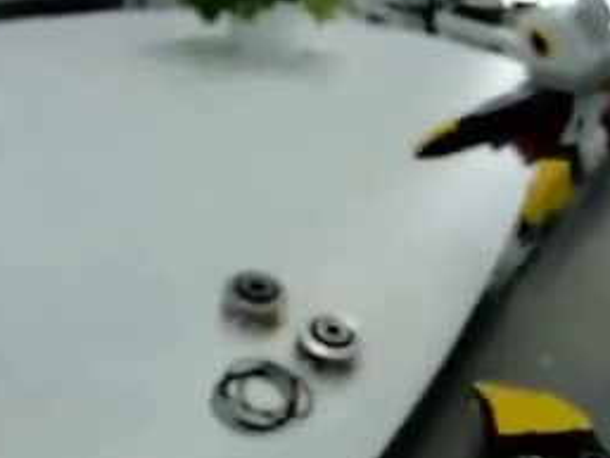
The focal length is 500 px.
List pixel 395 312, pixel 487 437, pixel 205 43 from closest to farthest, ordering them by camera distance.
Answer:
pixel 487 437, pixel 395 312, pixel 205 43

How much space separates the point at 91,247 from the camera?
1.186 feet

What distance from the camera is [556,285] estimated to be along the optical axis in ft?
1.146

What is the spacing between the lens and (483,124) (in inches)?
15.54

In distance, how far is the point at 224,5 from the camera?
90.5cm

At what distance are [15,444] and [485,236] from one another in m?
0.454

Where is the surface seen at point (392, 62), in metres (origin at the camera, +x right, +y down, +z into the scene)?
(0.229, -0.395, 1.186)

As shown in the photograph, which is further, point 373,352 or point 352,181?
point 352,181

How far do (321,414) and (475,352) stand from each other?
15.1 centimetres

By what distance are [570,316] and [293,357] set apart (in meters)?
0.186

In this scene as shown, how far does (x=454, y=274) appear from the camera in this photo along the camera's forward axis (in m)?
0.436

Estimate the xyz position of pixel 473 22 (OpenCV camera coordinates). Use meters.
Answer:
(1.296, -1.413, 3.322)

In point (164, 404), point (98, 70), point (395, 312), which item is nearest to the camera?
point (164, 404)

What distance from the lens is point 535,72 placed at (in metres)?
0.374

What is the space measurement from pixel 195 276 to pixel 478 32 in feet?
11.437

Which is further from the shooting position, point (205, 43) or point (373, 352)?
point (205, 43)

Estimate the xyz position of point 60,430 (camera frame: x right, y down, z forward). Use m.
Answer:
(-0.119, 0.109, 0.226)

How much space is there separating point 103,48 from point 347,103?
49.0 cm

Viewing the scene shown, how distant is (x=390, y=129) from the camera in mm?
742

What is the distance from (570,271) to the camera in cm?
34.2

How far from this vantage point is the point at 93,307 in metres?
0.308

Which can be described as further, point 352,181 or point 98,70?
point 98,70

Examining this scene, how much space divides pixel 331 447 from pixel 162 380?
0.339 ft
